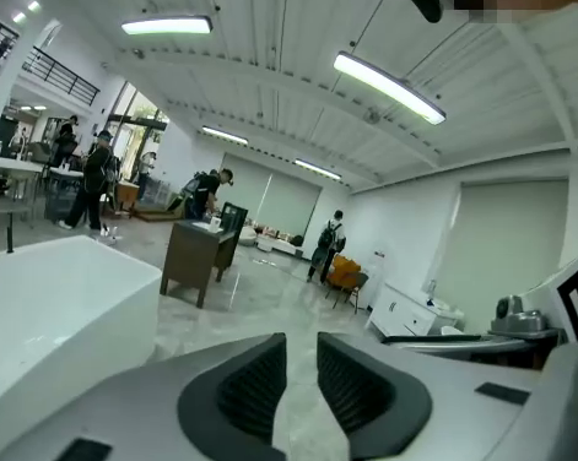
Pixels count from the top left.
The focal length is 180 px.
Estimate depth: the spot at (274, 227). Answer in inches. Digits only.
201.0
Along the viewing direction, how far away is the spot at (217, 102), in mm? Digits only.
3380
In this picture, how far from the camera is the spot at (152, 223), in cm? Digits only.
409.7
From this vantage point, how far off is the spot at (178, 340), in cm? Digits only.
119.6
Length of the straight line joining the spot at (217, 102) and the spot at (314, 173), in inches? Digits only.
112.9
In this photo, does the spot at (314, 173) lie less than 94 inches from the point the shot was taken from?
No
